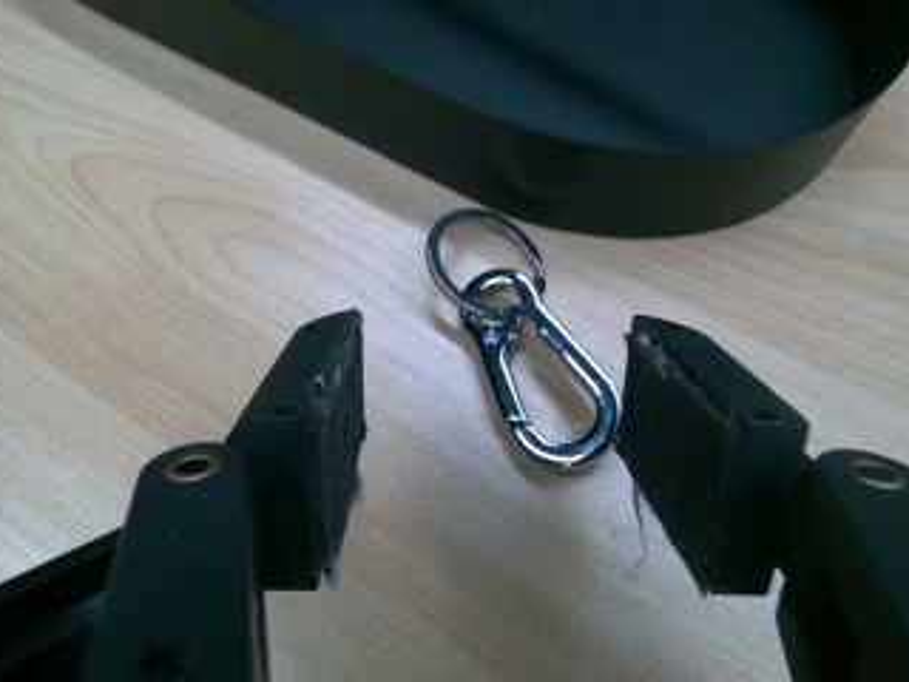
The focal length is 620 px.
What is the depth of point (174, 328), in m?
0.142
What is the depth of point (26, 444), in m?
0.128
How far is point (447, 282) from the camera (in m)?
0.139
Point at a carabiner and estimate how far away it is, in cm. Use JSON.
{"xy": [563, 458], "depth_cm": 12.3}
